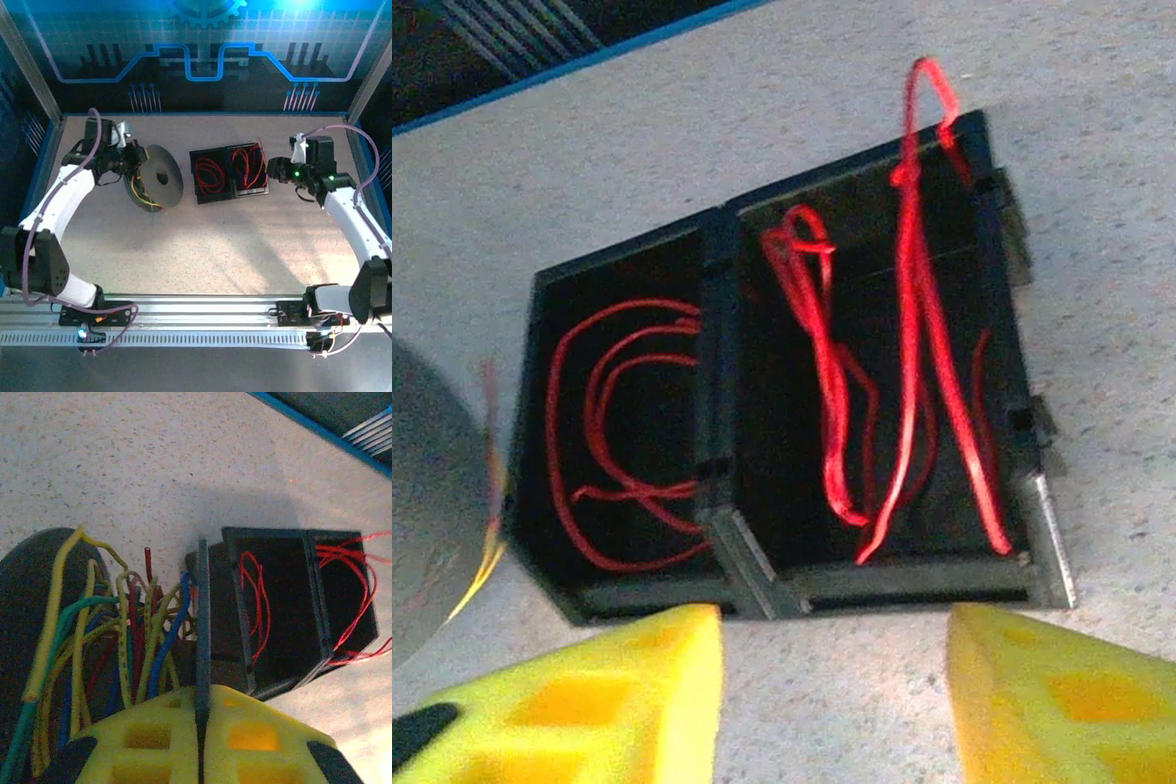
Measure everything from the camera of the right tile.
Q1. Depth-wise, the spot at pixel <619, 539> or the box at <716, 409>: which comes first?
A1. The box at <716, 409>

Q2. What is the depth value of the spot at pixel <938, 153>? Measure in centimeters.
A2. ~24.6 centimeters

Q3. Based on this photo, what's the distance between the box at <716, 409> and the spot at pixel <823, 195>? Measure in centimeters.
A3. ~10.2 centimeters

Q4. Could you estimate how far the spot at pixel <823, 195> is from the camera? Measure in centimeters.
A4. ~27.2 centimeters

